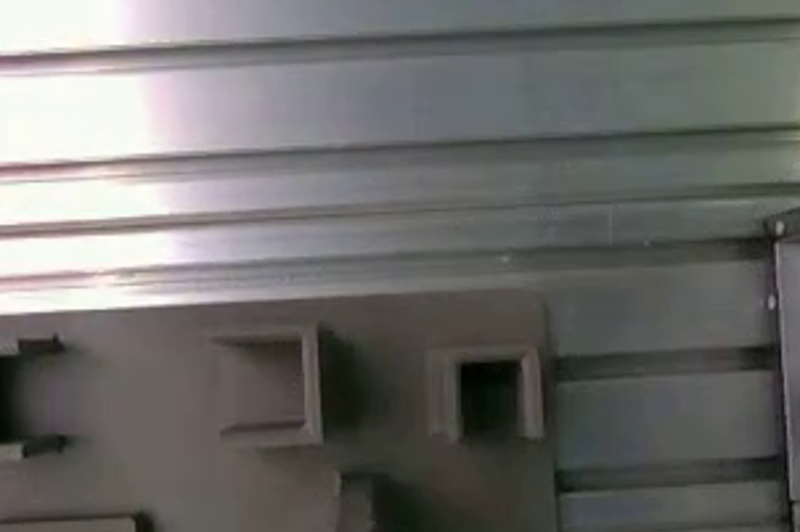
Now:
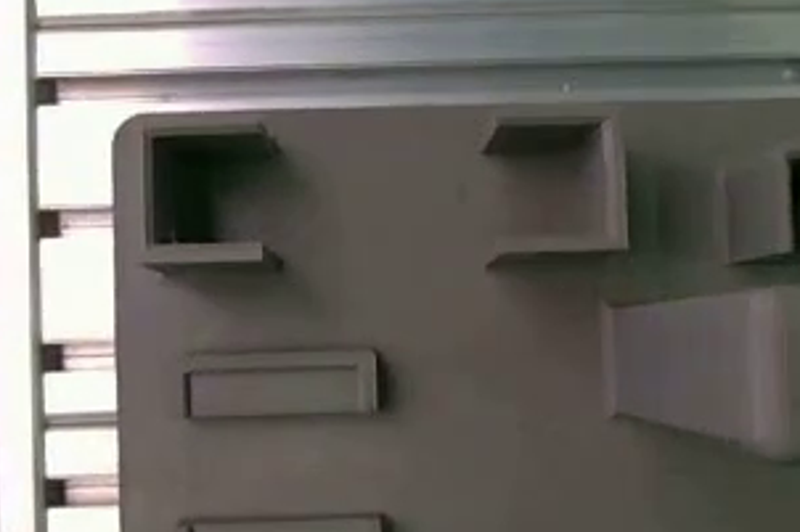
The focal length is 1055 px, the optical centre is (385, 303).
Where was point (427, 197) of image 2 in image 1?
[185, 383]
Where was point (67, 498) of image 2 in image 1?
out of view
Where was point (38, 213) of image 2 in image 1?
out of view
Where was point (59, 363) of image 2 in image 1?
out of view
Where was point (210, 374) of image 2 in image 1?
out of view
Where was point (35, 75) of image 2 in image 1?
out of view
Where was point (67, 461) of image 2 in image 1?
out of view
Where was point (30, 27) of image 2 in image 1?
out of view
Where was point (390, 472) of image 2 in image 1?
out of view
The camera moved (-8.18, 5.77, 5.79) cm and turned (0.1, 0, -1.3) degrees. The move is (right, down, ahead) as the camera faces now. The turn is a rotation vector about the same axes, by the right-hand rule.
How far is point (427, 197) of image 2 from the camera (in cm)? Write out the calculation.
Match in image 1: (185, 383)
Lens distortion: small
Corrected for the turn = (185, 383) rotated by (-0.1, 0, 1.3) degrees = (183, 380)
Shift in x = 183 − 427 = -244 px
Pixels from centre = 183 − 385 = -202 px
Depth = (focal length × move right − pixels from centre × move ahead) ÷ shift = (1055 × (-8.18) − (-202) × 5.79) ÷ (-244) = (-8629.9 − (-1169.58)) ÷ (-244) = -7460.32 ÷ (-244) = 30.6 cm
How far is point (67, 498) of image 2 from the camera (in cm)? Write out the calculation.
Match in image 1: out of view, so can't triangulate
Depth by eye ≈ 31.1 cm
